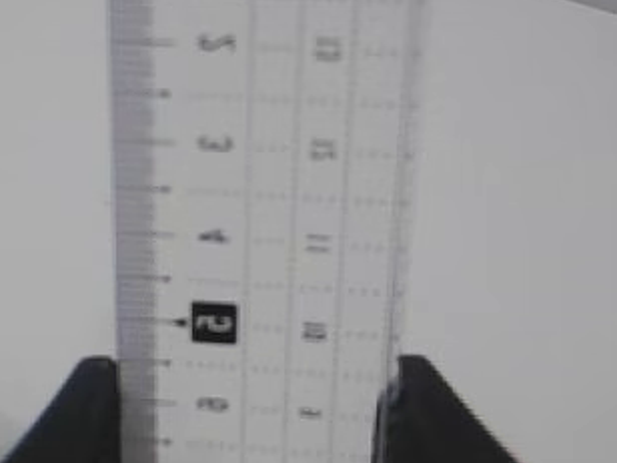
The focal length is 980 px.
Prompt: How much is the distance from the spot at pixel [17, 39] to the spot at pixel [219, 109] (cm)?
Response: 54.1 centimeters

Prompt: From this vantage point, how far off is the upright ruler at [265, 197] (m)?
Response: 0.101 meters

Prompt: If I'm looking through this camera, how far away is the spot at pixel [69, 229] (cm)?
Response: 47.0 centimeters

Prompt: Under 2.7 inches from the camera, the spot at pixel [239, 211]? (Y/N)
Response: N

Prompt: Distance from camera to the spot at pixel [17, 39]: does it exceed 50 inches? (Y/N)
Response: N

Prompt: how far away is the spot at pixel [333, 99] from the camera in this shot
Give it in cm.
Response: 9.8 centimeters

